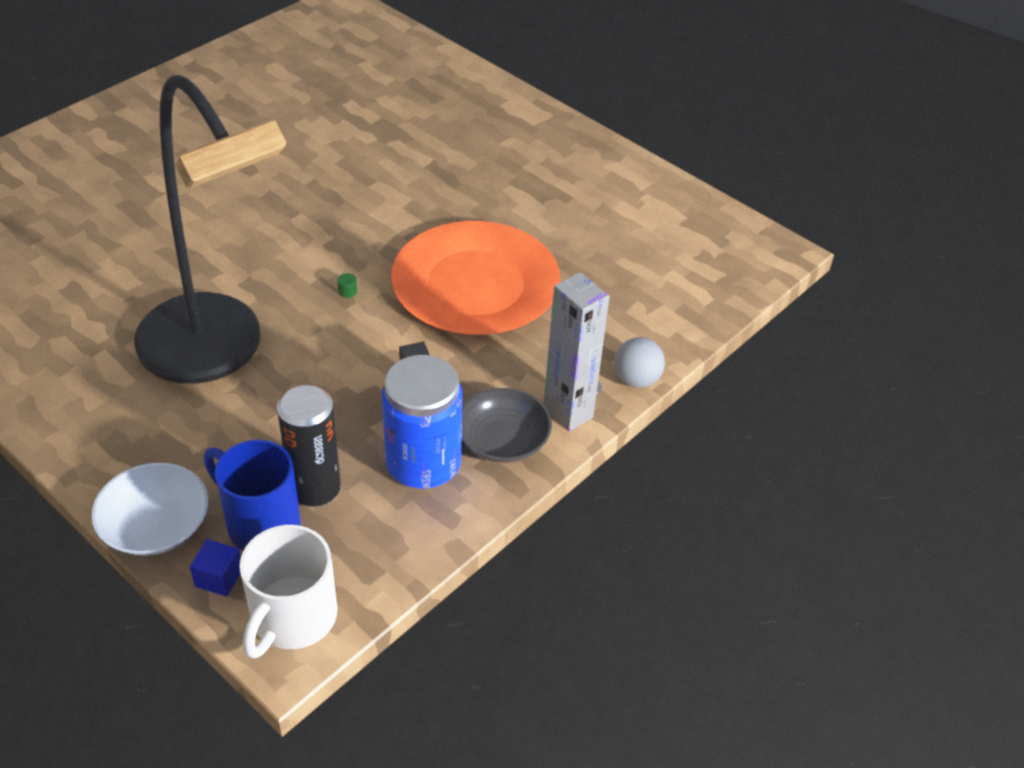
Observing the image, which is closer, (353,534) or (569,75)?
(353,534)

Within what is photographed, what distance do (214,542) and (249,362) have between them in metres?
0.276

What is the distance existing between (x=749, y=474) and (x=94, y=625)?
1159 mm

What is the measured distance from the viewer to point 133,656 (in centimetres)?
192.0

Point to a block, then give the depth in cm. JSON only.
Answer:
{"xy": [216, 567], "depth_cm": 115.1}

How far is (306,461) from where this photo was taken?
46.76 inches

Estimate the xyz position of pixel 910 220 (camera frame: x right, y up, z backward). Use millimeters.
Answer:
(900, 369, -2747)

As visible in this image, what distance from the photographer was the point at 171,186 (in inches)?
47.84

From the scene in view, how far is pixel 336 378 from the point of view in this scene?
4.495ft

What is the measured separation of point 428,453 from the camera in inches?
48.07

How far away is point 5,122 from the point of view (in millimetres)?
2859

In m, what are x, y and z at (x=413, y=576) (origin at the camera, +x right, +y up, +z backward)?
(-0.097, -0.189, -1.194)

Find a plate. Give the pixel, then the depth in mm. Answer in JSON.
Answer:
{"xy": [475, 277], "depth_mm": 1489}

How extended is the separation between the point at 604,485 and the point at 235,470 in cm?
108.9

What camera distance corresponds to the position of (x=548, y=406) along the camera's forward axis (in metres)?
1.341

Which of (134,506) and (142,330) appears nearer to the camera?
(134,506)

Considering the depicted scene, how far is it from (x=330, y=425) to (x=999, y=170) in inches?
88.25

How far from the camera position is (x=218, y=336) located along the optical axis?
138.2 centimetres

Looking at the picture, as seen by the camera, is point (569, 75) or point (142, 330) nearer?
point (142, 330)
